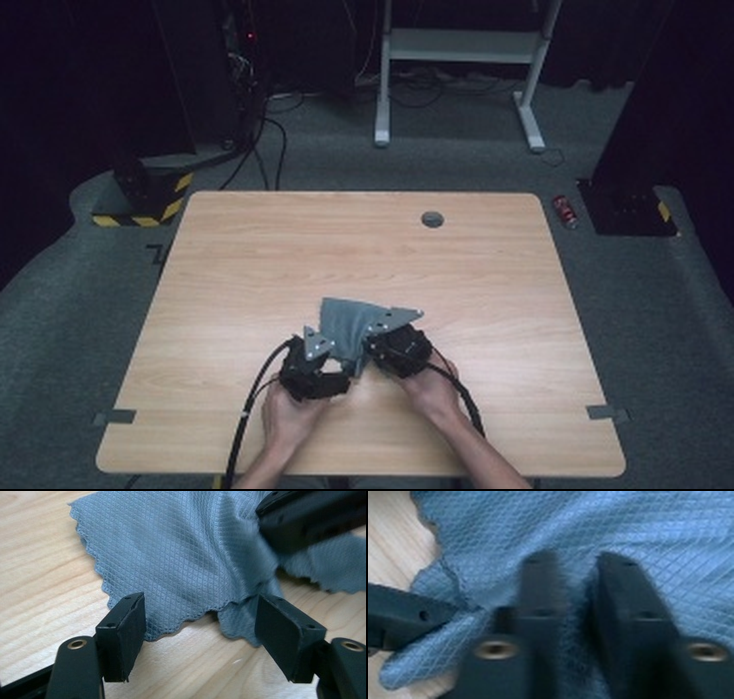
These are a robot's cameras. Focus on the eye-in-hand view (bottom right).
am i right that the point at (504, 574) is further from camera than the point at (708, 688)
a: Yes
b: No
a
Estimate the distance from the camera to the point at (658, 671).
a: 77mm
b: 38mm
a
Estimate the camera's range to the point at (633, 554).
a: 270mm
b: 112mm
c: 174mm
b
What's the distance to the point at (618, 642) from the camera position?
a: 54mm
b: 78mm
b
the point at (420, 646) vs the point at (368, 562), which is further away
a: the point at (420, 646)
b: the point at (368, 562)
b
